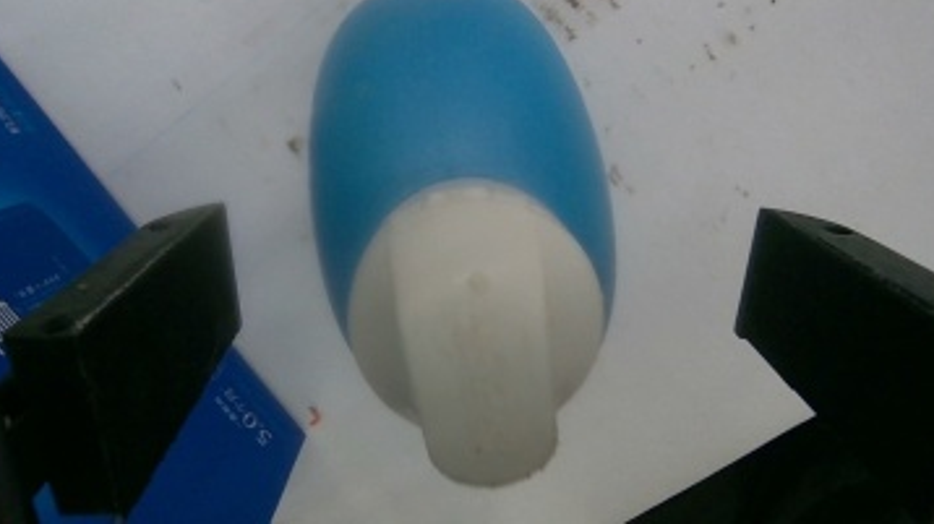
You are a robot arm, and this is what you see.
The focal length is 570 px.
> Which one is closer up, the white cap seen at (478,295) or the blue box seen at (1,217)?
white cap
> What width must the gripper clear to close on the white cap seen at (478,295)? (in inches)
1.2
> Give me the range from the camera to the bottle seen at (463,204). (in inches)
2.7
> How far is it from the white cap seen at (478,295) over to the blue box seen at (1,217)? (in inches)
8.1
